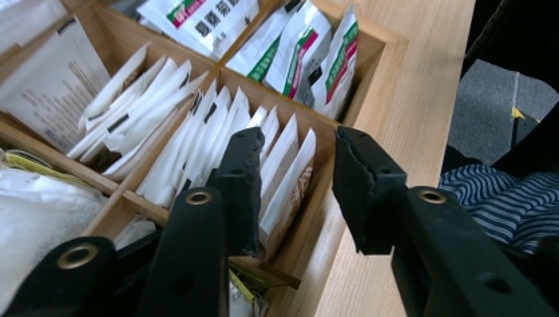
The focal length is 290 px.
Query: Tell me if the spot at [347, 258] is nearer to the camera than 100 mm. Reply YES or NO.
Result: NO
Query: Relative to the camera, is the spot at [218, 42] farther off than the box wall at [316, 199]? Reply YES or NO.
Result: YES
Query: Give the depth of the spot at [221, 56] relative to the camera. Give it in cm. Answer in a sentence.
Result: Measured from the camera, the spot at [221, 56] is 14.8 cm away.
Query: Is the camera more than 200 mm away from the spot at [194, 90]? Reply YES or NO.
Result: NO
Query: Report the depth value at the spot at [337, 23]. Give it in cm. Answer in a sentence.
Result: From the lens, the spot at [337, 23] is about 16.7 cm away.
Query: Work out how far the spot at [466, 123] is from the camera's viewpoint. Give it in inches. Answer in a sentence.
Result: The camera is separated from the spot at [466, 123] by 45.5 in.
